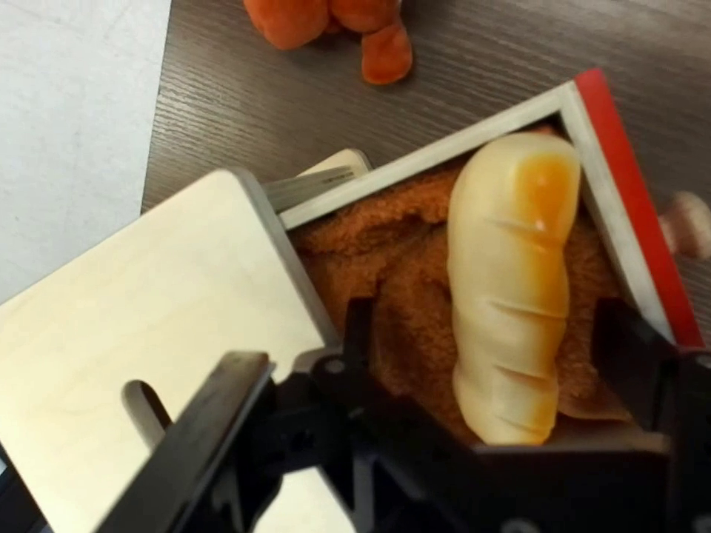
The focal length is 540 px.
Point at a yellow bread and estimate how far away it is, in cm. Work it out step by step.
Location: (514, 198)
Edges: (450, 282), (568, 293)
Size in pixels = sqrt((568 - 450)^2 + (293 - 282)^2) = 119 px
True size ≈ 3.2 cm
Depth = focal length * true size / size in pixels = 540 * 3.2 / 119 = 14.5 cm
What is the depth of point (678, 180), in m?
0.211
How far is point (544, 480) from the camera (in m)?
0.088
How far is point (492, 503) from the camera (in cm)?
7.4
